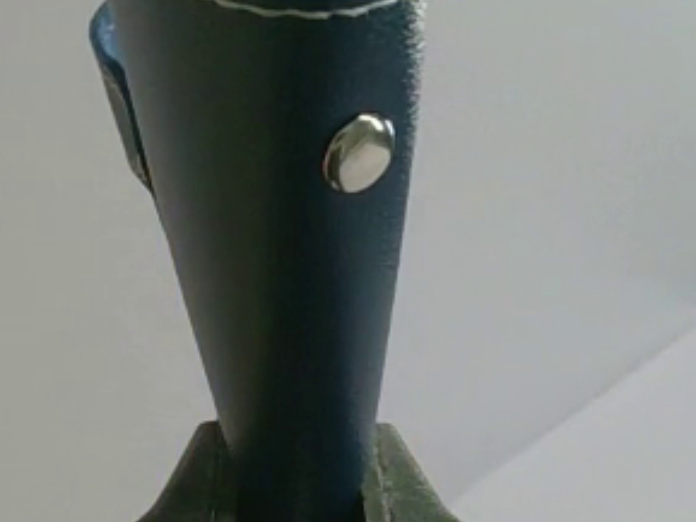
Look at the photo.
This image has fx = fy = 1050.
Operator: how far away is the spot at (571, 455) from the camera in this shot
Robot: 85.9 centimetres.
Operator: Find how much deeper the spot at (116, 479) is than the spot at (307, 381) in this image.
Robot: 60.8 centimetres.
Operator: Along the viewing direction, how far away is the spot at (461, 82)?
Robot: 73.4 centimetres.
Operator: Is the spot at (376, 210) farther from the camera than the spot at (198, 489), or is it the other way around?
Robot: The spot at (198, 489).
Operator: For this image, determine the depth of the spot at (593, 80).
Robot: 79.0 centimetres.
Operator: distance the spot at (461, 82) and the spot at (376, 210)
Robot: 66.0 centimetres.
